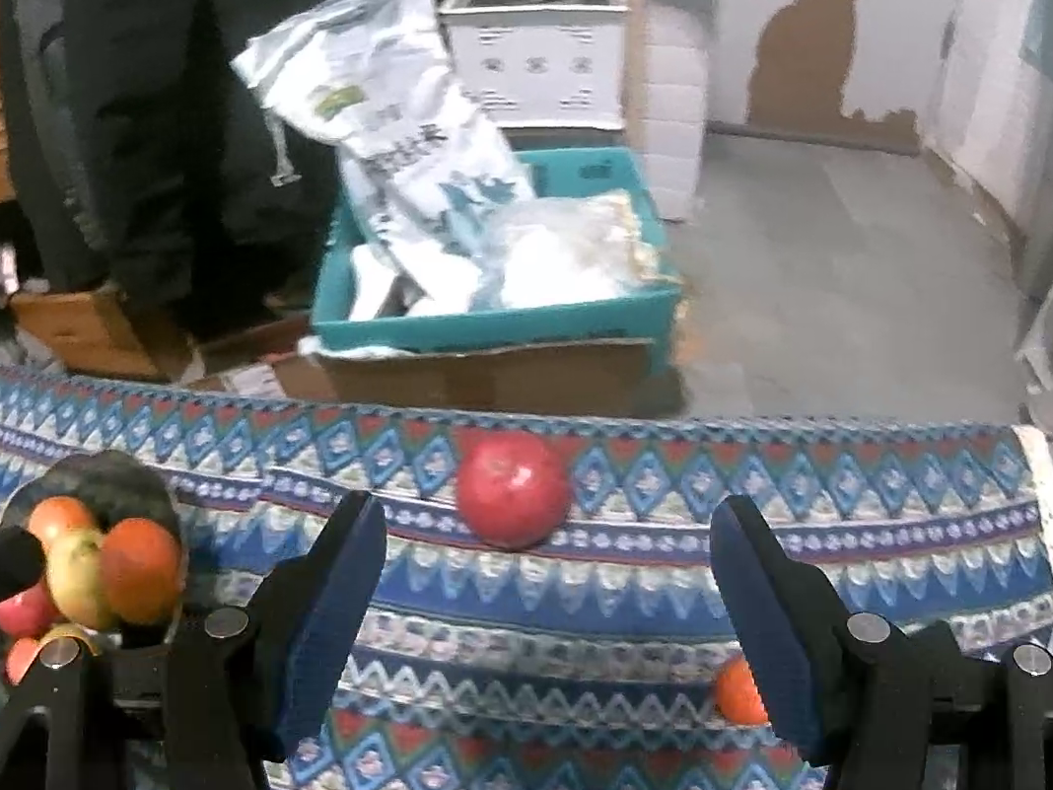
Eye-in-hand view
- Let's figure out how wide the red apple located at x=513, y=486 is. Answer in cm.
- About 6.7 centimetres
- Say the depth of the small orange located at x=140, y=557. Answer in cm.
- About 28.6 centimetres
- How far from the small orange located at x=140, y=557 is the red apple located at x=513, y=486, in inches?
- About 9.1 inches
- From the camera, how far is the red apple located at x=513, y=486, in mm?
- About 342 millimetres
